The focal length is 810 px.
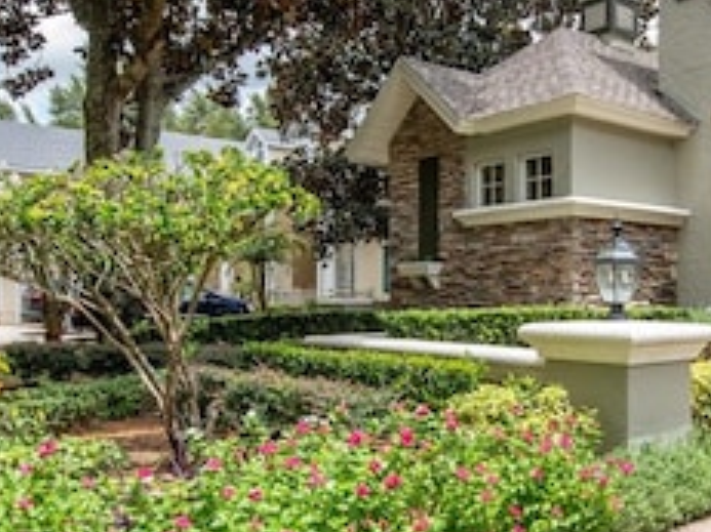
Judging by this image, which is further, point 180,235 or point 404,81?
point 404,81

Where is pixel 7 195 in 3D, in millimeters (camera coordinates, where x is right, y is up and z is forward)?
(-2465, 506, 6242)

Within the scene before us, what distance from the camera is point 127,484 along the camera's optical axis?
15.0 feet

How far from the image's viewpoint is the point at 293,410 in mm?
7284

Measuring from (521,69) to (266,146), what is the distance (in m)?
21.5

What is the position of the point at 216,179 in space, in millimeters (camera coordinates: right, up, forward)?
(-953, 619, 6037)

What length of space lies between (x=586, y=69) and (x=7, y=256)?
29.1 feet

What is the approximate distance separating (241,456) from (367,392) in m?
2.83

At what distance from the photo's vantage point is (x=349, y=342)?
10.0 meters

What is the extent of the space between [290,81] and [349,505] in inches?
643

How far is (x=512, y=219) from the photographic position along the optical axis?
12564mm

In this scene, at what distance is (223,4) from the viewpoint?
42.3 ft

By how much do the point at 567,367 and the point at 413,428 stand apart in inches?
65.4

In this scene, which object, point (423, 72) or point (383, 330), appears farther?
point (423, 72)

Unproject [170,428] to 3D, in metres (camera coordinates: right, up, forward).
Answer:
(-1.35, -1.25, 6.35)

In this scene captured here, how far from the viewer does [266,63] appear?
17336 mm

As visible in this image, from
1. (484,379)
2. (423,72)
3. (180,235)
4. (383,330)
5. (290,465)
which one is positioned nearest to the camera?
(290,465)

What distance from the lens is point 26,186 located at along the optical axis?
20.5 ft

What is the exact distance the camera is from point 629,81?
41.0 ft

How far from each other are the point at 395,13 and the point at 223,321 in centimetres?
888

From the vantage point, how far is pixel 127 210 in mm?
5734

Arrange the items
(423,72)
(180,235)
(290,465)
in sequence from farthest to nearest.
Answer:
(423,72)
(180,235)
(290,465)

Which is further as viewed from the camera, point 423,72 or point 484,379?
point 423,72
